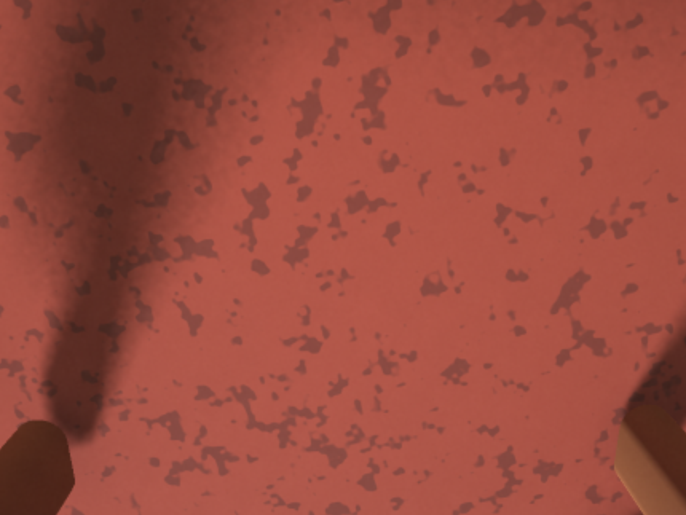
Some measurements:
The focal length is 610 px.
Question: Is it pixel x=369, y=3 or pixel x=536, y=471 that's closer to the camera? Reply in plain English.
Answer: Pixel x=369, y=3, I think.

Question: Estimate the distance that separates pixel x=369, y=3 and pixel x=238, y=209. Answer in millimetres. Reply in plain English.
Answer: My estimate is 33 mm.

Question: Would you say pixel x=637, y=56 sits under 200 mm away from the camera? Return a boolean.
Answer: true

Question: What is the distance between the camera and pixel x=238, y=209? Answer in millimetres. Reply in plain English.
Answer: Its depth is about 88 mm.

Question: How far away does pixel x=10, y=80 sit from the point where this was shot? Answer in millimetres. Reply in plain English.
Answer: I'd estimate 84 mm.

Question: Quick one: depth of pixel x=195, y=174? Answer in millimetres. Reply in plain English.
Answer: Somewhere near 87 mm.

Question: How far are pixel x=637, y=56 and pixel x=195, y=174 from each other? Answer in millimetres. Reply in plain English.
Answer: Just about 63 mm.

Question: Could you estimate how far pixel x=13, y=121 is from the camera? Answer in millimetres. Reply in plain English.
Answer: It's roughly 86 mm from the lens.

